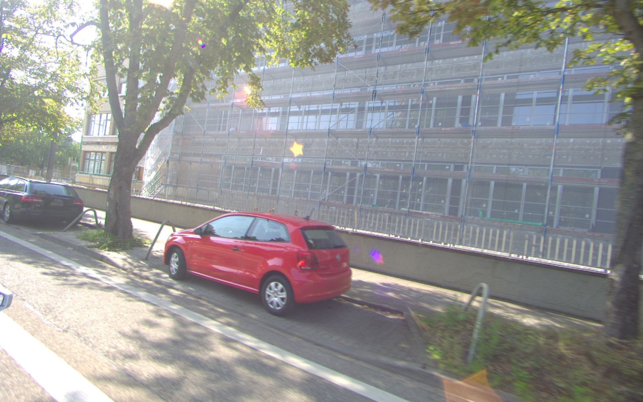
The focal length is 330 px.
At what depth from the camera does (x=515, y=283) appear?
7338 millimetres

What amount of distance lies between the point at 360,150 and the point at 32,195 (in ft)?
48.9

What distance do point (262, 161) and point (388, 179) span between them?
28.8 ft

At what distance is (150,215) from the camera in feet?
48.1

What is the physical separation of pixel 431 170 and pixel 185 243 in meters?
12.7

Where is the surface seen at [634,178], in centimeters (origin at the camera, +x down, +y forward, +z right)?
(-33, 358, 338)

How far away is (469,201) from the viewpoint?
1562 centimetres

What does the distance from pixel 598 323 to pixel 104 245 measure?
10.6 meters

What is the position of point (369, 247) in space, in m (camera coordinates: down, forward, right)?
(0.99, 9.16, 1.29)

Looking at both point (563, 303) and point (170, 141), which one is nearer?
point (563, 303)

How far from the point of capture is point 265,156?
23246 mm

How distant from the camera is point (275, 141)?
2303cm

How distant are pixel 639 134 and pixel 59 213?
44.1 feet

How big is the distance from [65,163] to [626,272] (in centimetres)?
7436

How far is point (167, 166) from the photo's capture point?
26.3m

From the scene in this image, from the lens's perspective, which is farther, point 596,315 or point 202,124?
point 202,124

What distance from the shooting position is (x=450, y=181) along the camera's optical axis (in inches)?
660

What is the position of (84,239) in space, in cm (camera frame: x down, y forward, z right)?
(71, 831, -600)

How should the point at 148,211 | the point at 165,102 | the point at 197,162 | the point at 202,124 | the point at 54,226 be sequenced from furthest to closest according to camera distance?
the point at 197,162 → the point at 202,124 → the point at 148,211 → the point at 54,226 → the point at 165,102

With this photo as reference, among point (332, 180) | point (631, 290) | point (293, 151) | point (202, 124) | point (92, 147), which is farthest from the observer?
point (92, 147)

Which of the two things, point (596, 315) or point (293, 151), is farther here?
point (293, 151)

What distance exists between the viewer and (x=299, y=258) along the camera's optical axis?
16.1 feet

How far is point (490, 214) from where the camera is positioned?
1571cm
